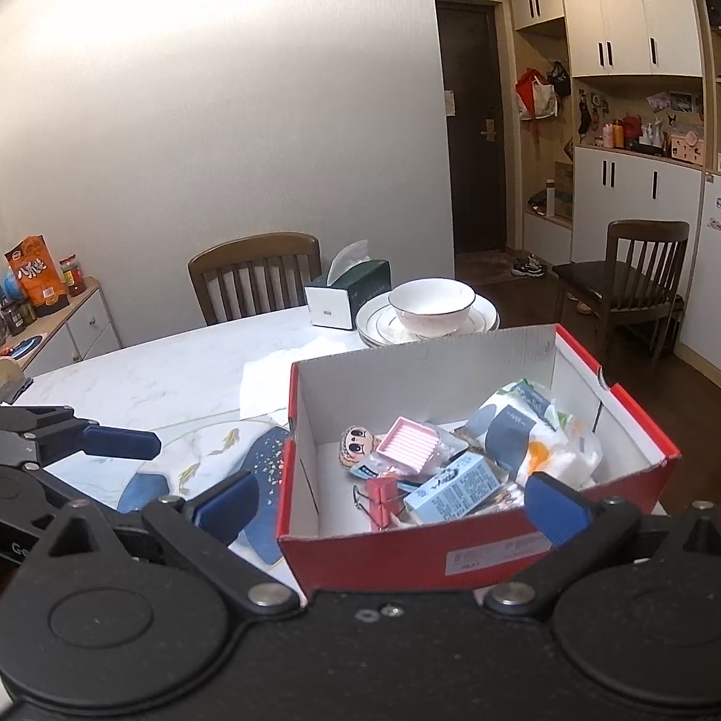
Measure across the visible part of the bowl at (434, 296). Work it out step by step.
Actual span ~ 10.2 cm
Edge pixels: (394, 309), (470, 306)
Span in the image = sqrt((470 - 394)**2 + (309 - 306)**2) = 76 px
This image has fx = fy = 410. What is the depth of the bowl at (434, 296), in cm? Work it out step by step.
Distance from the camera = focal length * actual span / span in the image = 410 * 10.2 / 76 = 55.0 cm
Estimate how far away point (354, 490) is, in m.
0.39
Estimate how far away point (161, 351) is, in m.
0.68
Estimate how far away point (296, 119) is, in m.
1.09
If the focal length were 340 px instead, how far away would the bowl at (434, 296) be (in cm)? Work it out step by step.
Distance from the camera = focal length * actual span / span in the image = 340 * 10.2 / 76 = 45.6 cm
